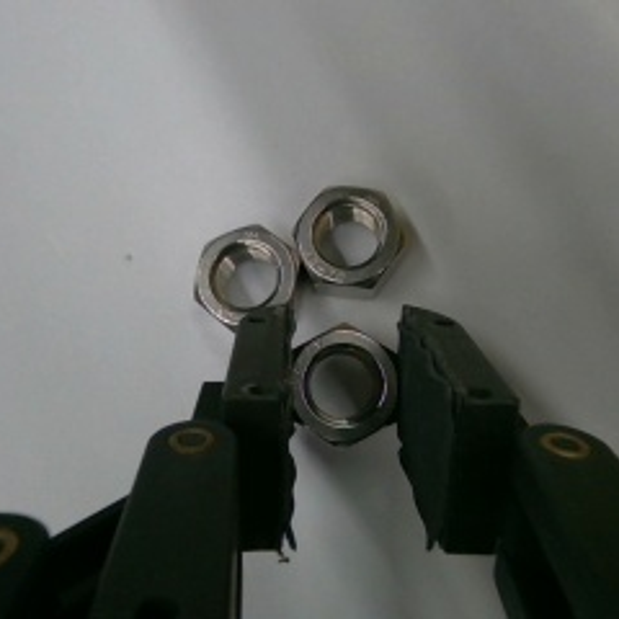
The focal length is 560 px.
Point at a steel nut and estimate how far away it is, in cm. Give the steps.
Pixel: (344, 429)
Opposite edges: (320, 337), (368, 434)
Size in pixels = √((368 - 320)² + (434 - 337)²) = 108 px
Real size ≈ 1.8 cm
Distance from the camera = focal length × real size / size in pixels = 560 × 1.8 / 108 = 9.3 cm
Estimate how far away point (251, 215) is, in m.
0.13
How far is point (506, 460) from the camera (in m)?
0.07
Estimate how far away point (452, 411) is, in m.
0.07
